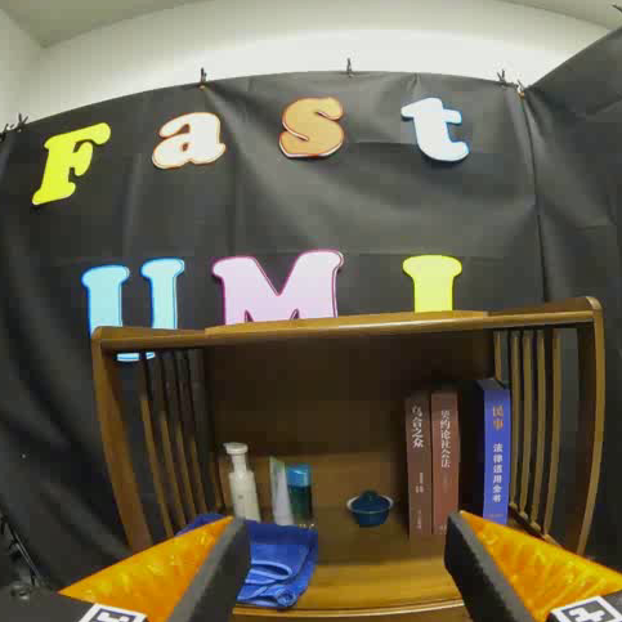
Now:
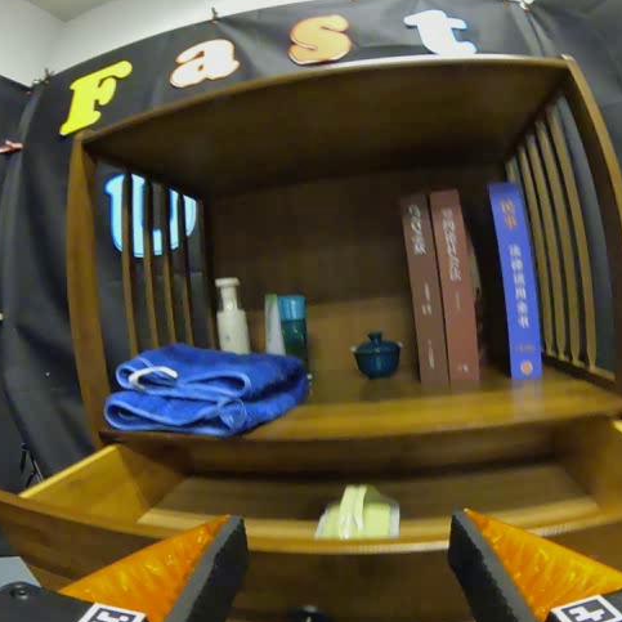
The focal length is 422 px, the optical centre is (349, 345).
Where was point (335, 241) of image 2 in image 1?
[331, 400]
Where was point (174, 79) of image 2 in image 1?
[156, 156]
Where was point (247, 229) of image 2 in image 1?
[247, 380]
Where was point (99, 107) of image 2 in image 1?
[75, 178]
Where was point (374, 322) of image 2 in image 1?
[365, 475]
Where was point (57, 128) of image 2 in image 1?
[29, 195]
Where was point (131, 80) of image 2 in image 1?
[110, 149]
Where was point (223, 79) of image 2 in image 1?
[208, 165]
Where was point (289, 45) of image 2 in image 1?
[279, 131]
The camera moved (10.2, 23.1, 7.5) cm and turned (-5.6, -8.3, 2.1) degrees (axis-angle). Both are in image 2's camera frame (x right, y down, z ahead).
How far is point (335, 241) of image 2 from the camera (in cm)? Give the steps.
In image 1: (331, 400)
Lens distortion: too large to triangulate
Estimated depth: about 67.0 cm
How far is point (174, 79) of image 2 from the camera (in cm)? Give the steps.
In image 1: (156, 156)
Lens distortion: too large to triangulate
Estimated depth: about 100.9 cm
